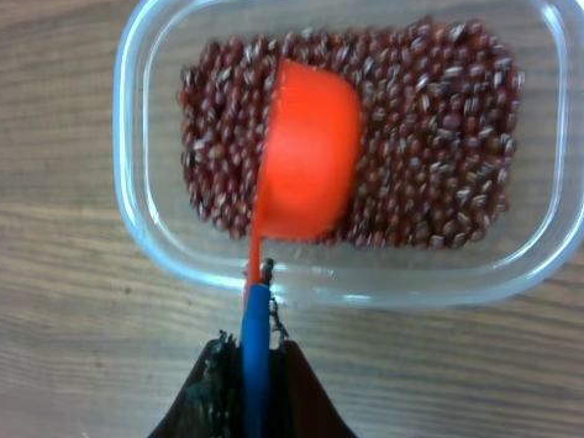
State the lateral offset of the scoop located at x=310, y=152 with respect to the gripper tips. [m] 0.016 metres to the right.
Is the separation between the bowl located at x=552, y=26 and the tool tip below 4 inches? No
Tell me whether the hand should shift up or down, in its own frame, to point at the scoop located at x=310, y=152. You'd move up.
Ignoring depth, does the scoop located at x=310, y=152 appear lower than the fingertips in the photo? No.
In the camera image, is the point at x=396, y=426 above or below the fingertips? In the camera image, the point at x=396, y=426 is below the fingertips.
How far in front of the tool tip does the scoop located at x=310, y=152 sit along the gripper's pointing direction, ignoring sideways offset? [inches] The scoop located at x=310, y=152 is 2.6 inches ahead.
